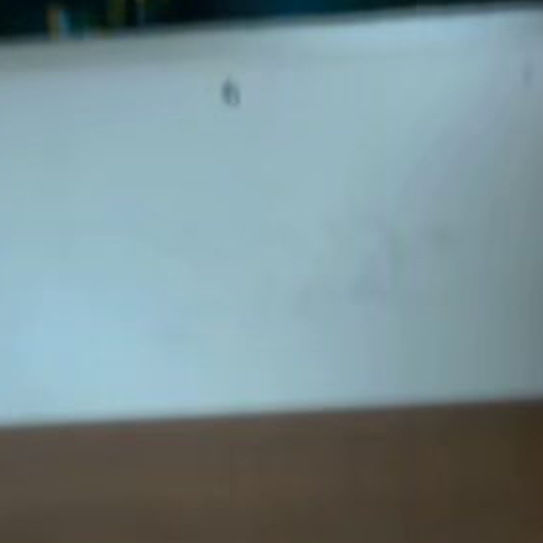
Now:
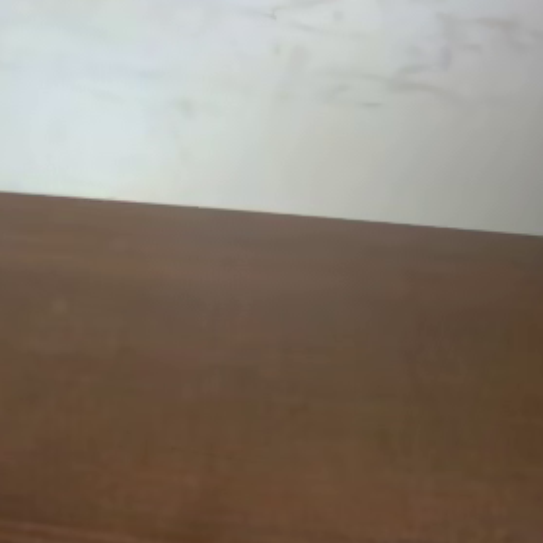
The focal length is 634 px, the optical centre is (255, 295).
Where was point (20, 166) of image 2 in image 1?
[40, 400]
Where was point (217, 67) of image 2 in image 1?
[203, 298]
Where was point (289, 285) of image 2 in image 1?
[289, 489]
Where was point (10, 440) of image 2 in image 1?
out of view
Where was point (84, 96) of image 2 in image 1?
[92, 336]
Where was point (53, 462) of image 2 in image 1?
out of view
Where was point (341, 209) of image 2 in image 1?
[328, 400]
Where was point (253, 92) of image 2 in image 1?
[237, 314]
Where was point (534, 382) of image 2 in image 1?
out of view
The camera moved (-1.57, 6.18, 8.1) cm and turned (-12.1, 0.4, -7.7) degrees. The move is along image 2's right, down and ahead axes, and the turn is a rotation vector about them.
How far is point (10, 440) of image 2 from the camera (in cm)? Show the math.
Same point in image 1: out of view, so can't triangulate
Estimated depth ≈ 33.7 cm
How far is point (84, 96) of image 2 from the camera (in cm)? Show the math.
Same point in image 1: (92, 336)
Lens distortion: small
With the camera's turn undone = (92, 336) rotated by (12.1, -0.4, 7.7) degrees = (90, 179)
Parallax in y = 179 - 96 = 83 px
Pixels from centre = 179 - 295 = -116 px
Depth = (focal length * move down - pixels from centre * move ahead) / parallax = (634 * 6.18 - (-116) * 8.1) / 83 = (3918.12 - (-939.6)) / 83 = 4857.72 / 83 = 58.5 cm
